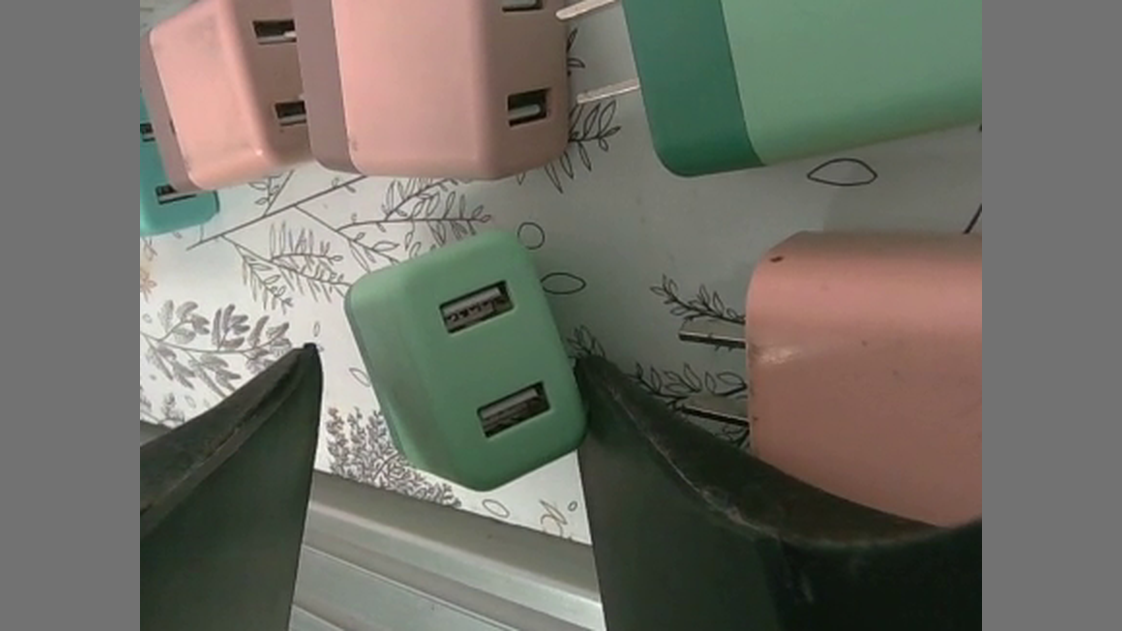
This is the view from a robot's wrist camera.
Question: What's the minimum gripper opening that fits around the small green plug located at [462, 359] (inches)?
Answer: 1.4 inches

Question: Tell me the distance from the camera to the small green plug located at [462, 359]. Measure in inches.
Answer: 4.9 inches

